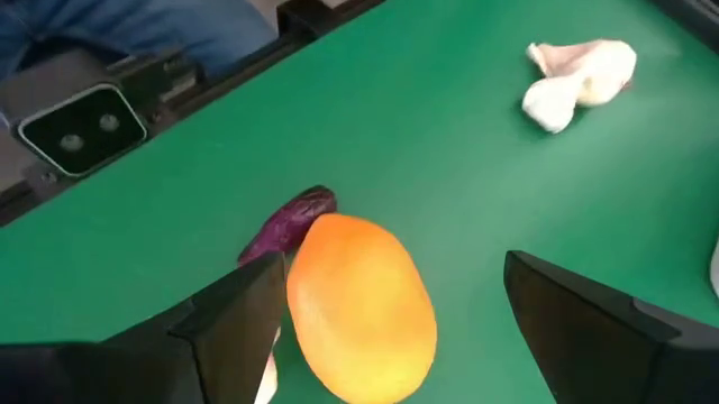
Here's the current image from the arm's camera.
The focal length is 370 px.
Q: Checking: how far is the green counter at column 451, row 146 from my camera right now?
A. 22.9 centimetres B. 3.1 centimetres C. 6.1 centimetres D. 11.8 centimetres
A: A
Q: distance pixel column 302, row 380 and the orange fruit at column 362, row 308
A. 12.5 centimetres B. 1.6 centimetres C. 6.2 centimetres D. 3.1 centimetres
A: C
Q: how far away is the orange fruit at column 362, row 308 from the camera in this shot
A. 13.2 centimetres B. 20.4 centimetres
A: A
